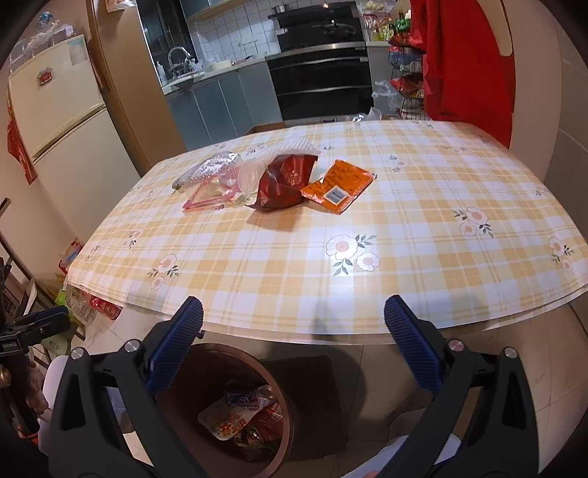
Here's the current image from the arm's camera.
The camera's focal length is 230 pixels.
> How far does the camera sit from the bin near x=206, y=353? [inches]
12.9 in.
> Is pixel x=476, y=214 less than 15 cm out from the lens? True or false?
False.
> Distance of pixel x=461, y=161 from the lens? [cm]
35.2 cm.
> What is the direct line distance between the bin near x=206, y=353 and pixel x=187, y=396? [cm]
14.3 cm.
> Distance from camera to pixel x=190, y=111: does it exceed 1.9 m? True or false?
False.
